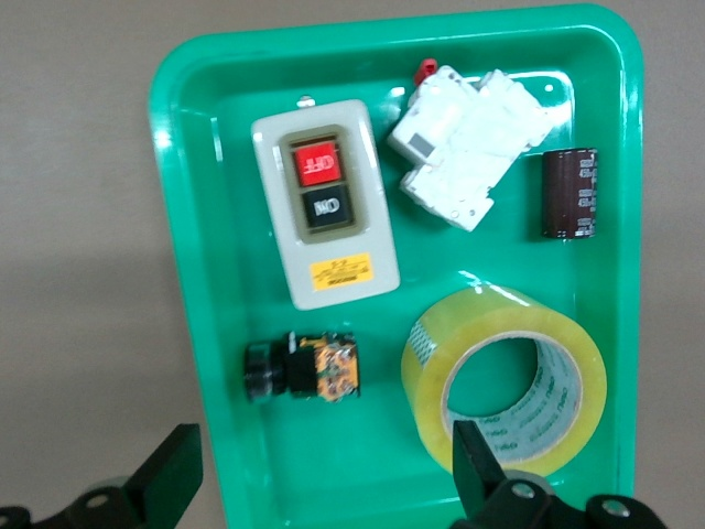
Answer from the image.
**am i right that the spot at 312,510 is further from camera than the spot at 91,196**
Yes

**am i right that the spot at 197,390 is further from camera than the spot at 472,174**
Yes

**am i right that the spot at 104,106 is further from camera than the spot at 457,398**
No

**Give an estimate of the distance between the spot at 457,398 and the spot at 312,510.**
12.8 centimetres

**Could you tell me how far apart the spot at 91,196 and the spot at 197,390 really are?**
13.3 centimetres

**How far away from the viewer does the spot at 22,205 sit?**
24.2 centimetres

